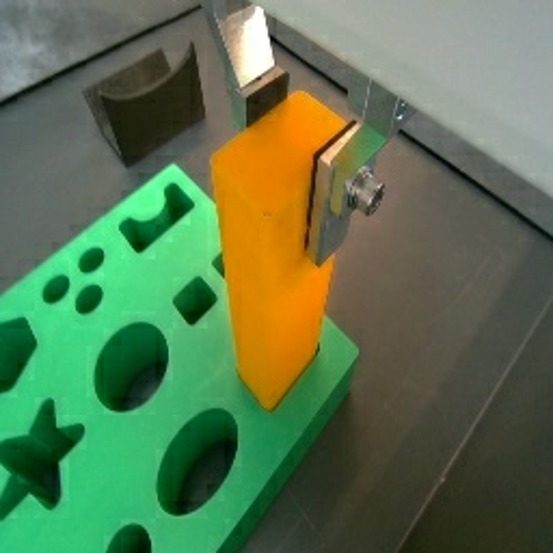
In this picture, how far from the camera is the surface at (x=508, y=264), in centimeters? Somewhere near 32 centimeters.
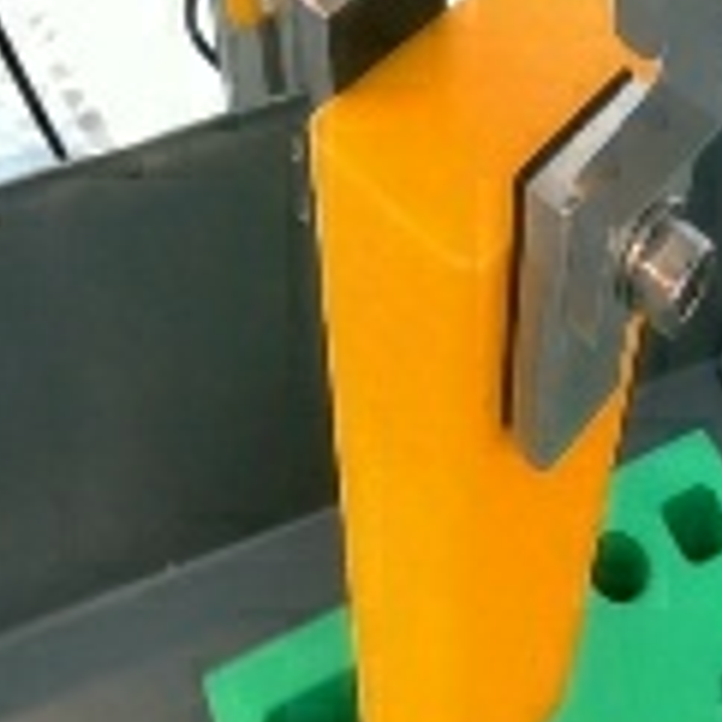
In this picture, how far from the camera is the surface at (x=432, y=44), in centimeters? Somewhere near 13 centimeters.
